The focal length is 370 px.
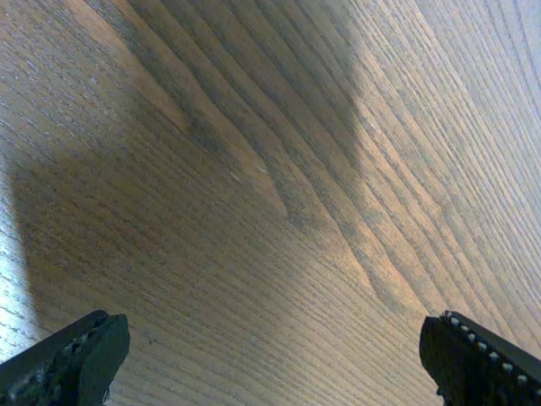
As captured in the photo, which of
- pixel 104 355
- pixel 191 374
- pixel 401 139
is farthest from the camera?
pixel 401 139

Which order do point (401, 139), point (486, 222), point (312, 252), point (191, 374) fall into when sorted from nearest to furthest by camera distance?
1. point (191, 374)
2. point (312, 252)
3. point (401, 139)
4. point (486, 222)

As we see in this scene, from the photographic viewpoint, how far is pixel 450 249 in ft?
0.78

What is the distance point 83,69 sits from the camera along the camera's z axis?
0.13 m

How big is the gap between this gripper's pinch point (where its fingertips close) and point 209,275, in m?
0.07

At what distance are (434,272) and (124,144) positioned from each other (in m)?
0.20

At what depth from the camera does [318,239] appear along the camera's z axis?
0.600 feet

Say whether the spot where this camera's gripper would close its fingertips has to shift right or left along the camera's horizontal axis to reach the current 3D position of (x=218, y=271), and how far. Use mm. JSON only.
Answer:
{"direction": "left", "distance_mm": 24}

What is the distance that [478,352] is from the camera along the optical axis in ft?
0.25

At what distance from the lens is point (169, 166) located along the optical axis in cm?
14.4

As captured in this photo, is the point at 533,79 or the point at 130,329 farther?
the point at 533,79

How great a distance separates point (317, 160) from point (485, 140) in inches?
5.61

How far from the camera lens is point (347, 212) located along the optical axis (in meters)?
0.19

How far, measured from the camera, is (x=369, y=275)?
0.20 meters

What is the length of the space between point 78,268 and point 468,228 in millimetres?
233

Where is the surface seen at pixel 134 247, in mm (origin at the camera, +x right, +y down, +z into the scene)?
(-52, 17, 141)

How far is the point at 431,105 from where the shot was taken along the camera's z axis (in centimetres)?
21.5

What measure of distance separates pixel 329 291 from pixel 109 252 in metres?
0.11

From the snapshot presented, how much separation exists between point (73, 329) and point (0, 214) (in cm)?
6.3

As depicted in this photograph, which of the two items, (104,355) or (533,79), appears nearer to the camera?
(104,355)

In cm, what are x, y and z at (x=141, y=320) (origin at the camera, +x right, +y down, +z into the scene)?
(-5.1, 4.6, 14.4)

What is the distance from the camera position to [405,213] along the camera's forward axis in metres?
0.21

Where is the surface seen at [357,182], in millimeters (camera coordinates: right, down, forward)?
(46, -11, 192)

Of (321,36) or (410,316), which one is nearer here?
(321,36)

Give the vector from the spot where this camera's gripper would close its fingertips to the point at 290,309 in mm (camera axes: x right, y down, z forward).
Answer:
(9, 18, 83)

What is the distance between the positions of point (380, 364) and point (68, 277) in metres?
0.17

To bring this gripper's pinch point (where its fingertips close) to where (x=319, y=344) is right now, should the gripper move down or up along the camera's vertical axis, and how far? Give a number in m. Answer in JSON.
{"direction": "down", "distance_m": 0.040}
